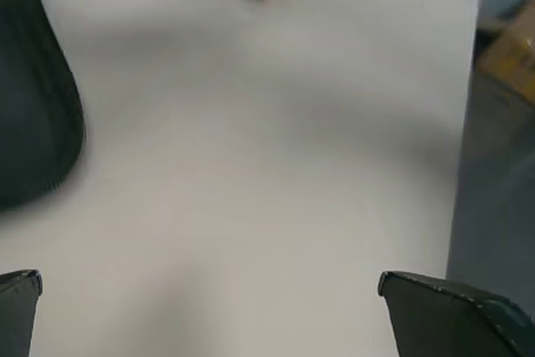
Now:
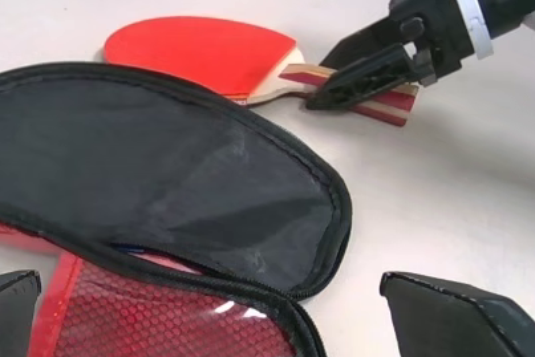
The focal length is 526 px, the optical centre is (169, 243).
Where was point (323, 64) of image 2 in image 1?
out of view
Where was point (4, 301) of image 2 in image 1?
on the gripper
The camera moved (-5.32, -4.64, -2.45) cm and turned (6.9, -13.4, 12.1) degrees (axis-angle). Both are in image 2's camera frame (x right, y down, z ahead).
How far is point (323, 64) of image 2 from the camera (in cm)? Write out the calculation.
In image 1: out of view, so can't triangulate
Estimated depth ≈ 39.5 cm
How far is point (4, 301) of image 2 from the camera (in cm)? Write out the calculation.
In image 1: it moves with the camera, so can't triangulate
Estimated depth ≈ 8.3 cm
